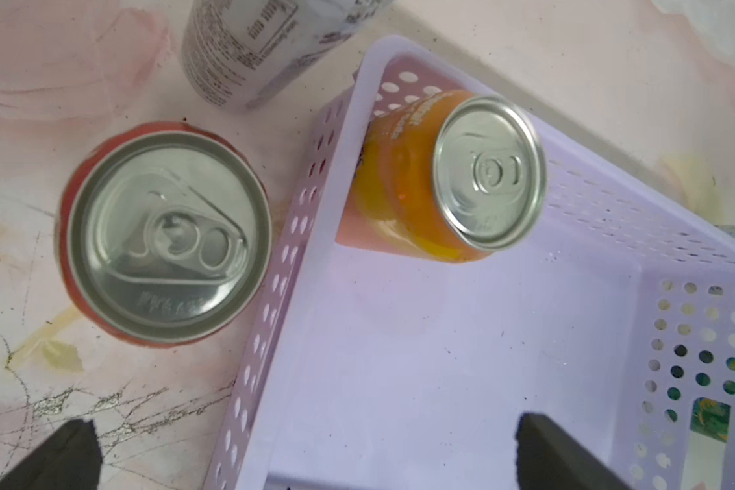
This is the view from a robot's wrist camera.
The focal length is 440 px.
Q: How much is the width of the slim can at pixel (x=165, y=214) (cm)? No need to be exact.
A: 6 centimetres
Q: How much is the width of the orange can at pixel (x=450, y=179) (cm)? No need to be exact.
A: 7 centimetres
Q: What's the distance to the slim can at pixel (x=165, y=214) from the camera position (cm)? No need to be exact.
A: 12 centimetres
